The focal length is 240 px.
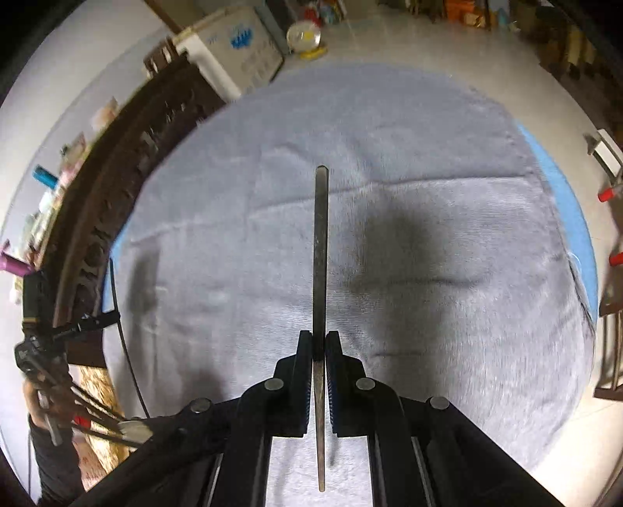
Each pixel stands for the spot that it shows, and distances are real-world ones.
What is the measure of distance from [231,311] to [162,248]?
214mm

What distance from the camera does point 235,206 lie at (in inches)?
12.62

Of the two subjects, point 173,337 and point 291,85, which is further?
point 291,85

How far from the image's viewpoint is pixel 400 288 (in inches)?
8.49

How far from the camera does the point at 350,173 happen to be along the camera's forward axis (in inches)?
10.69

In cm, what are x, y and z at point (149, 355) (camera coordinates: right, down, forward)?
(-27.0, 13.1, 30.4)

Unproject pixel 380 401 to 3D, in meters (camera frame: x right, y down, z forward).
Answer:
(0.021, 0.041, 0.067)

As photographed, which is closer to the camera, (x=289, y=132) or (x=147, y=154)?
(x=289, y=132)

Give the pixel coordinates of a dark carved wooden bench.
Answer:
(116,175)

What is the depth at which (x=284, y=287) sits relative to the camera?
25.7cm

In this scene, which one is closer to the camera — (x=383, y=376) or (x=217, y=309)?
(x=383, y=376)

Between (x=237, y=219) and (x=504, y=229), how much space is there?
1.085 ft

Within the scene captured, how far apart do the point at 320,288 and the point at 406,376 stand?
5.17 inches

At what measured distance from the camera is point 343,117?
30.9 cm

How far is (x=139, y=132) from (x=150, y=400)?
0.645 meters

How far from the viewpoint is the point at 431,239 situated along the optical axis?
21.8 centimetres

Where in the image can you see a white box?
[233, 51]

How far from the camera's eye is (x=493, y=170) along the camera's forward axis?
0.691ft

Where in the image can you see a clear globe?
(306, 37)

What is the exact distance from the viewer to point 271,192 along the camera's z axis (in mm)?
304
